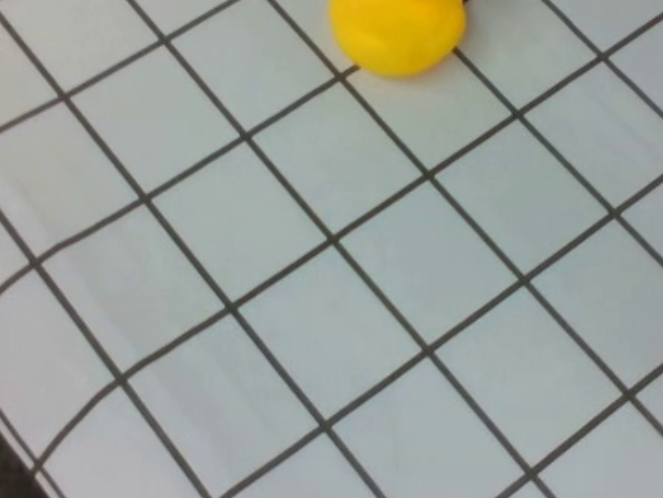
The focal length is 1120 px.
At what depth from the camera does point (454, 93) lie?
38.1cm

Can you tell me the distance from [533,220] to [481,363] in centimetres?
5.3

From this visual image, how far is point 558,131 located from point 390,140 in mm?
57

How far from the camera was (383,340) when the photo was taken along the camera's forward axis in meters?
0.342

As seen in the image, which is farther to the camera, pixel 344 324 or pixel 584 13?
pixel 584 13

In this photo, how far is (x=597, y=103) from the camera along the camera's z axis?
380mm

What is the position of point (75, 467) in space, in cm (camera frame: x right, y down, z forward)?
(-7.3, 6.3, 32.5)

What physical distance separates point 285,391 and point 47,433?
0.229 ft

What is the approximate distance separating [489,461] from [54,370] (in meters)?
0.131

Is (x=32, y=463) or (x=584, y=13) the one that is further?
(x=584, y=13)

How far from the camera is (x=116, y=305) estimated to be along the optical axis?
34.6 centimetres

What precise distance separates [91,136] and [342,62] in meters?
0.088

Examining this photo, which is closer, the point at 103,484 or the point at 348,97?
the point at 103,484

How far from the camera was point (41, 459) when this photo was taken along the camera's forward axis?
1.077 feet

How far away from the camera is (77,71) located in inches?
15.04

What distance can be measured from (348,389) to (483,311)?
49mm

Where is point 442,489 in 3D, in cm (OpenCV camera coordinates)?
(3.2, 7.0, 32.3)

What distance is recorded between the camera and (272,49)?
1.270 feet

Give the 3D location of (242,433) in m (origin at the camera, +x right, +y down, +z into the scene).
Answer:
(-0.026, 0.054, 0.329)

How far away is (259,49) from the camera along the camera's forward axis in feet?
1.270

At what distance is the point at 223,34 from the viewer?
15.34 inches
